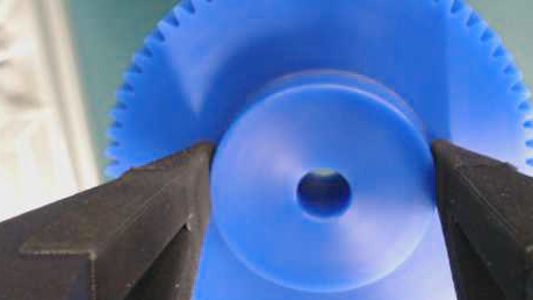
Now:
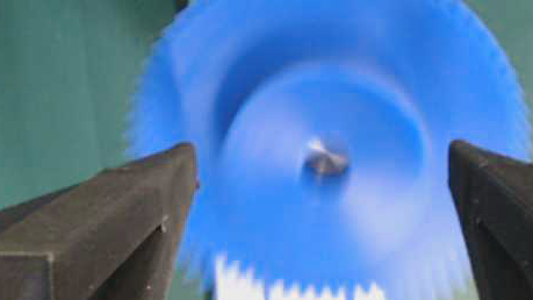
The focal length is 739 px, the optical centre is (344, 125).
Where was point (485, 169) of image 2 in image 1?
on the gripper
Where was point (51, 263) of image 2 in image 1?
on the gripper
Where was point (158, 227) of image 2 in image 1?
on the gripper
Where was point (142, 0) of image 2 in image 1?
out of view
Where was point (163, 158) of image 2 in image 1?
on the gripper
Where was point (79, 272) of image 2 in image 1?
on the gripper
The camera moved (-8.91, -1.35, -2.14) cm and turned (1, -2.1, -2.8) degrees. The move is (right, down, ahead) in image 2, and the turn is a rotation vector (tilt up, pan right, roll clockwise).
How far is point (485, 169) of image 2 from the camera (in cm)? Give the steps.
Match in image 1: it moves with the camera, so can't triangulate
Depth by eye ≈ 13.6 cm
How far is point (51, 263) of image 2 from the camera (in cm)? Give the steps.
Match in image 1: it moves with the camera, so can't triangulate
Depth by eye ≈ 9.9 cm
